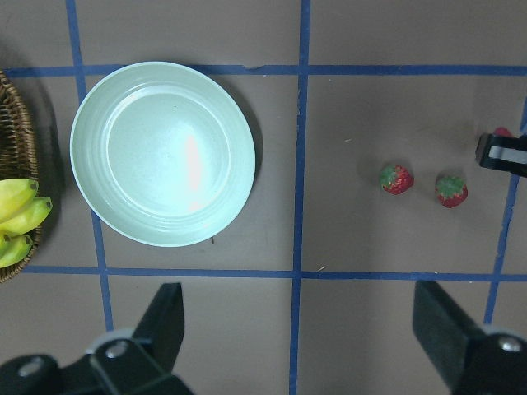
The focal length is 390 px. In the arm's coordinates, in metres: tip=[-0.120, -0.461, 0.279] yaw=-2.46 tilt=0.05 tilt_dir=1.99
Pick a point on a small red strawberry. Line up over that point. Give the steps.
Small red strawberry: at (396, 178)
Going straight down, the gripper lands at: (289, 166)
Error right in the image ≈ 0.111 m
Error up in the image ≈ -0.009 m
Image right, in the arm's axes = (cos(yaw), sin(yaw)) = (cos(-2.46), sin(-2.46)) = (-0.777, -0.630)
Image up, in the arm's axes = (-sin(yaw), cos(yaw)) = (0.630, -0.777)
Move = error right * image right + error up * image up = 0.111 * (-0.777, -0.630) + (-0.009) * (0.630, -0.777) = (-0.092, -0.063) m
Target = tip + move = (-0.120, -0.461) + (-0.092, -0.063) = (-0.212, -0.524) m
Length of the move = sqrt((-0.092)^2 + (-0.063)^2) = 0.112 m
Lined up already (within 0.02 m)? 0.112 >= 0.02, so no
